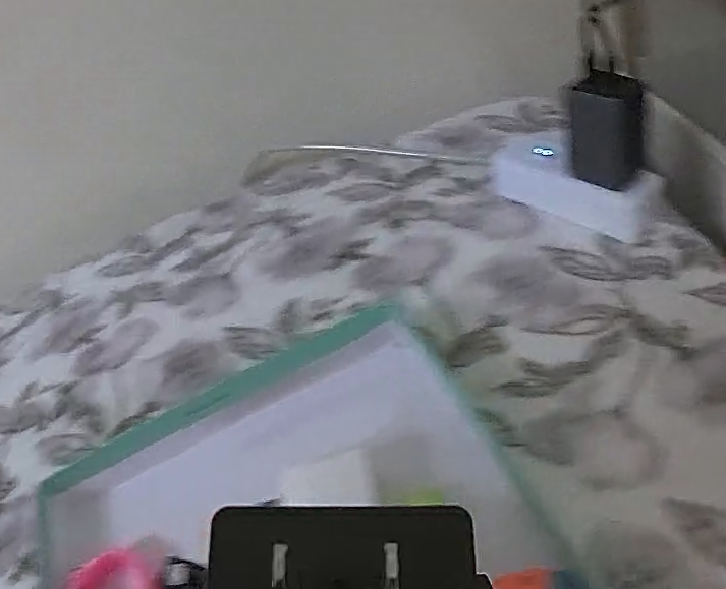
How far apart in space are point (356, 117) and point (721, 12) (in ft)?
1.405

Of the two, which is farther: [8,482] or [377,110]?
[377,110]

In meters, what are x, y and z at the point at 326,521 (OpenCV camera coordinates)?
(-0.005, 0.033, 0.088)

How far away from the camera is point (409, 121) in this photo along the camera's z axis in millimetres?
602

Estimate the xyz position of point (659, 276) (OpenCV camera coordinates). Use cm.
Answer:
(18.4, -1.8, 36.3)

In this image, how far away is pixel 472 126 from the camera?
55.1 cm

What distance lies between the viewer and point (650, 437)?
0.922ft

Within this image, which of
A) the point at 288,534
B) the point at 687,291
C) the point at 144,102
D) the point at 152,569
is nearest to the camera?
the point at 288,534

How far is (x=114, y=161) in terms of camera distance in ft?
1.838

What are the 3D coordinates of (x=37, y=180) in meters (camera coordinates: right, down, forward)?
(-0.311, -0.124, 0.548)

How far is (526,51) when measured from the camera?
22.86 inches

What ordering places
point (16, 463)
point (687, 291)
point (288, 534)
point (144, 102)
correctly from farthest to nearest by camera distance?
point (144, 102)
point (16, 463)
point (687, 291)
point (288, 534)

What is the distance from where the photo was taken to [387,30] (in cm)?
54.8

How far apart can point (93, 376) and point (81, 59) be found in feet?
0.958

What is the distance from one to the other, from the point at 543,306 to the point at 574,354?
0.140 feet

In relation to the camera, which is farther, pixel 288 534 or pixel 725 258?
pixel 725 258

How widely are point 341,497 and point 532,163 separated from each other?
0.915 feet

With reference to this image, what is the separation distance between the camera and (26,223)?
56.8cm

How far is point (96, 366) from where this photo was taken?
17.12 inches

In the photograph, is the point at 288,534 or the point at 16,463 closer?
the point at 288,534

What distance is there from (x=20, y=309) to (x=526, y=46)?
55.3 cm

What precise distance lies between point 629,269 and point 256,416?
0.248m

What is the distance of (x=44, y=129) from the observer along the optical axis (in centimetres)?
52.5
